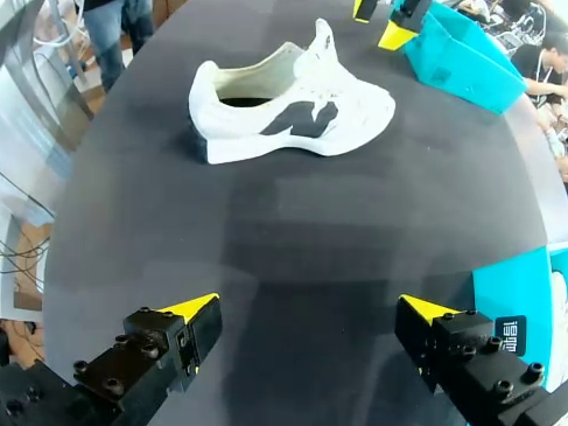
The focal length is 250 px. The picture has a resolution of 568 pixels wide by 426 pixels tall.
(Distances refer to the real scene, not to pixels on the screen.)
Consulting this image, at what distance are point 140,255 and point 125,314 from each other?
0.252 ft

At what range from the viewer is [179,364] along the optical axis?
0.069 m

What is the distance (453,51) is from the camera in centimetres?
32.5

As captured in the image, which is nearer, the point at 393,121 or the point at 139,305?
the point at 139,305

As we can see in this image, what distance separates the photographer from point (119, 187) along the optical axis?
28.6 cm

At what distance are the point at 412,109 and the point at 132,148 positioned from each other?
1.598ft

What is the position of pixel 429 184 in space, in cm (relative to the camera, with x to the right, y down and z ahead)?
(22.4, -4.3, 32.9)

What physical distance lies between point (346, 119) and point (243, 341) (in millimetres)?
283

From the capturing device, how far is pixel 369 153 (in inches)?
13.28

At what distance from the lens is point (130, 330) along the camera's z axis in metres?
0.068

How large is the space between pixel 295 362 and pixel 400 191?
0.861ft

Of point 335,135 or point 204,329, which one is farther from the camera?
point 335,135

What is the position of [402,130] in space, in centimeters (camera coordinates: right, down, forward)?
(19.9, -14.1, 36.3)

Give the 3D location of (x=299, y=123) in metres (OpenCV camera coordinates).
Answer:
(0.016, -0.102, 0.266)

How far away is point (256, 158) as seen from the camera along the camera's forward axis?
317 millimetres

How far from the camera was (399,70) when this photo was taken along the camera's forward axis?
0.434 m

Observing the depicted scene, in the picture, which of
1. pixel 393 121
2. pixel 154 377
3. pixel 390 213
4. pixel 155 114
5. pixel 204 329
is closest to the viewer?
pixel 154 377

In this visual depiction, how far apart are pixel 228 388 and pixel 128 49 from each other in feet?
6.284

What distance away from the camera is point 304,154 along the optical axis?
1.068ft

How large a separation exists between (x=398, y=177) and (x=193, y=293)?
312 millimetres

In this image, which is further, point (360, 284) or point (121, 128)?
point (121, 128)

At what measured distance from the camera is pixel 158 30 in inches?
17.18

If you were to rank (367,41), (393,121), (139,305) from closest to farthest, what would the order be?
(139,305) < (393,121) < (367,41)
